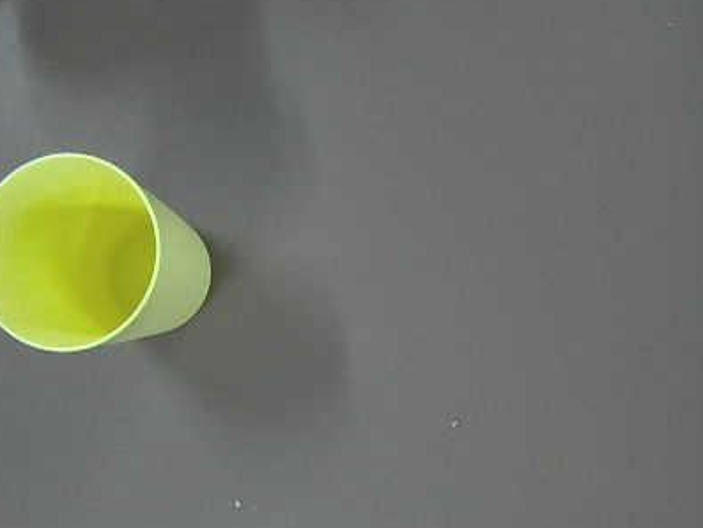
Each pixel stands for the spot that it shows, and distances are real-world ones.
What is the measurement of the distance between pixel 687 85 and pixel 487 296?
129 millimetres

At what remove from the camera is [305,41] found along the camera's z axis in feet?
1.30

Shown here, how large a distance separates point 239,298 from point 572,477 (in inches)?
6.76

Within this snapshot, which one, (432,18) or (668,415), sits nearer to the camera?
(668,415)

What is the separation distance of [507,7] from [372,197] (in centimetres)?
10.6

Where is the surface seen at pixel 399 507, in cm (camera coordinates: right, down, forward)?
(2.1, 10.9, 36.2)

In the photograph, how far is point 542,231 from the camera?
14.38 inches

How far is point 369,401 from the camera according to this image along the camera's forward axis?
0.37 metres

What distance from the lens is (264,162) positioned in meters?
0.39

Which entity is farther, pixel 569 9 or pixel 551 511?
pixel 569 9

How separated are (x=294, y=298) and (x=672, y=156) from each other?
18.1 centimetres

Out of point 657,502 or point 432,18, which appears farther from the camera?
point 432,18

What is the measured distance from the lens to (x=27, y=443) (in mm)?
399

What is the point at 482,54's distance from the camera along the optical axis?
381 mm

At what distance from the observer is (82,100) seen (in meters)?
0.42

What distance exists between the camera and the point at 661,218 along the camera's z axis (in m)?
0.36

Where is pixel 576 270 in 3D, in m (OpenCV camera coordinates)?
(0.100, 0.002, 0.360)

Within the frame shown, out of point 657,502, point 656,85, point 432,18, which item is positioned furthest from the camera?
point 432,18

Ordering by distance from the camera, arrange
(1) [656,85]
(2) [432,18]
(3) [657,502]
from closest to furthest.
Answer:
(3) [657,502]
(1) [656,85]
(2) [432,18]

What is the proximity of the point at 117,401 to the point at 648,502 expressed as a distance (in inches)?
9.71

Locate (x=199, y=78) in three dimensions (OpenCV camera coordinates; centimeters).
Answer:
(-7.1, -8.7, 40.5)

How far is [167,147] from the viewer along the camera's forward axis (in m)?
0.40

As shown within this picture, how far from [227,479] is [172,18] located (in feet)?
0.72
